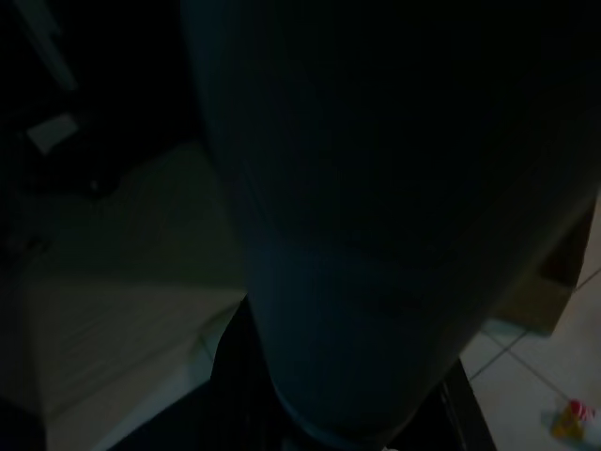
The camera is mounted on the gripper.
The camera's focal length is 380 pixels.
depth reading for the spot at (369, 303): 8.1 cm
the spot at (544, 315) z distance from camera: 80.9 cm
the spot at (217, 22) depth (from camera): 7.2 cm
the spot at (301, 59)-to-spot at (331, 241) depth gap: 2.7 cm
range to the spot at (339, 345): 7.7 cm
